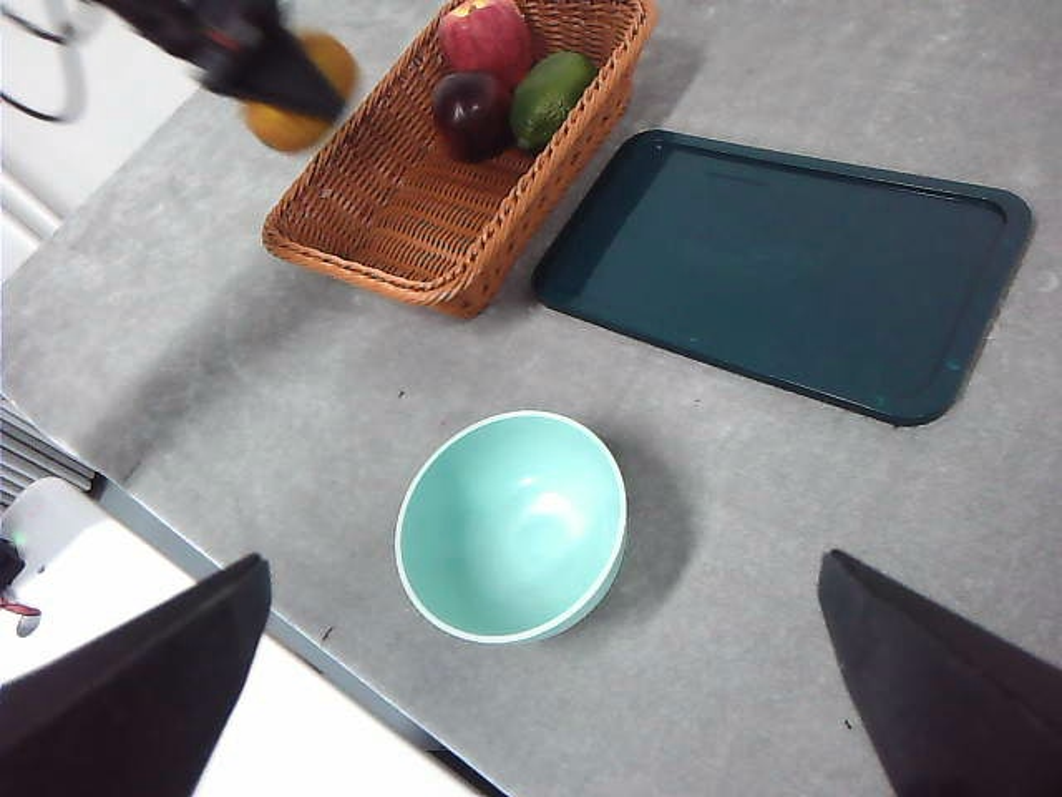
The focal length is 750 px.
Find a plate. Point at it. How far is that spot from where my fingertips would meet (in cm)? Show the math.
Where the fingertips would meet: pixel (550, 576), depth ≈ 12.3 cm
Plate: pixel (780, 274), depth ≈ 45.1 cm
Ahead = object depth - fingertip depth = 45.1 - 12.3 = 32.8 cm
Right of the fingertips ≈ 14.1 cm
Down from the fingertips ≈ -10.3 cm
Total distance = √(ahead² + right² + down²) = √(32.8² + 14.1² + (-10.3)²) = 37.2 cm
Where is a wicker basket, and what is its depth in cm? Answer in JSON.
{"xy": [417, 218], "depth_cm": 57.4}
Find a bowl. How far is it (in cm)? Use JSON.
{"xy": [511, 525], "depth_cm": 42.0}
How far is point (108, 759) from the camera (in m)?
0.085
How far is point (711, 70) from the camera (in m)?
0.568
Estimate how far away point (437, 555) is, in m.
0.400
